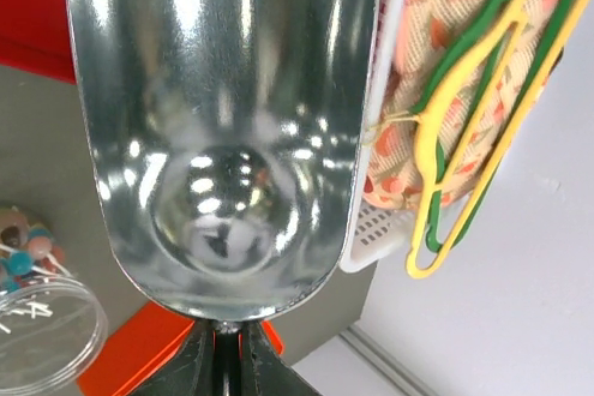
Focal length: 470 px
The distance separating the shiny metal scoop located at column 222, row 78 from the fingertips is 78 millimetres.
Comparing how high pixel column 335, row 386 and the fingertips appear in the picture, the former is lower.
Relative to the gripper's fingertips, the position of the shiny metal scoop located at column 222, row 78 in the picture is higher.
